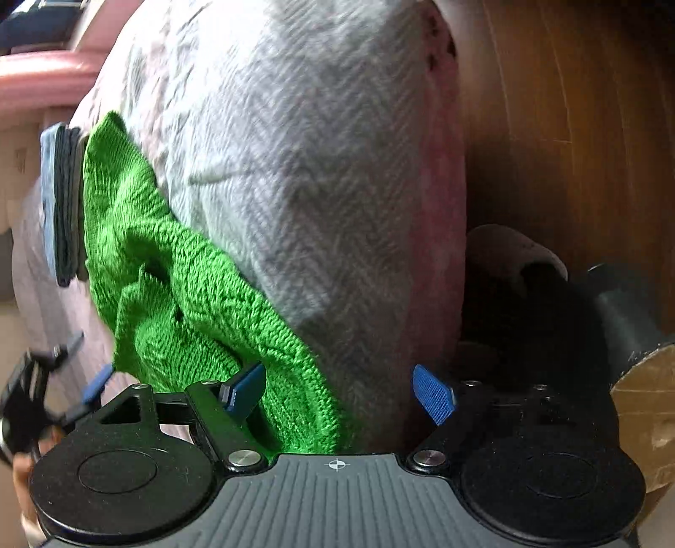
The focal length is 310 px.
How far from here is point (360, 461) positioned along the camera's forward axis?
5.9cm

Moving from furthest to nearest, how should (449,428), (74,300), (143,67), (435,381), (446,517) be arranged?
(74,300) → (143,67) → (435,381) → (449,428) → (446,517)

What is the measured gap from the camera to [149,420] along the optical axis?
0.07 metres

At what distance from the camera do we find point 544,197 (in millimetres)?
614

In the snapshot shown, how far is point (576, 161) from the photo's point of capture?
0.54m

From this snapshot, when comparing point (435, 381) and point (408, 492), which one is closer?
point (408, 492)

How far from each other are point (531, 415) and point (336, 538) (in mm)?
66

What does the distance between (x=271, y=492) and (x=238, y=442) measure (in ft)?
0.06

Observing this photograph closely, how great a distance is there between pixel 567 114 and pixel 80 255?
111.9cm

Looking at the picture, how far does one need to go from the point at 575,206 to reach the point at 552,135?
177 millimetres

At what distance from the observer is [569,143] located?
1.759ft

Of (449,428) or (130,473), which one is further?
(449,428)

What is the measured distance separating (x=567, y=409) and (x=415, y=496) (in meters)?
0.06

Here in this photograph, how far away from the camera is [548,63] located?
0.48 metres

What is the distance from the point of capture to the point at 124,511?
3.5 cm

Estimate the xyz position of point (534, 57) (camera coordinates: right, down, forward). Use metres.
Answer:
(0.476, -0.575, 0.494)

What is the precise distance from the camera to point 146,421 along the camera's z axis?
66 mm

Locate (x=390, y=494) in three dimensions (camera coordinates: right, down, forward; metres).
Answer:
(0.009, 0.037, 0.049)

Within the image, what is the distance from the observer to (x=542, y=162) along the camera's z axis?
23.28 inches

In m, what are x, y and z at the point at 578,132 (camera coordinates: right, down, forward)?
(0.567, -0.381, 0.513)

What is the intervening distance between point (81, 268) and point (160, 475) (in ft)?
2.21

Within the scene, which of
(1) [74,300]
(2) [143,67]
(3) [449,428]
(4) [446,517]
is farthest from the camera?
(1) [74,300]

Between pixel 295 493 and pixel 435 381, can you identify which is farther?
pixel 435 381
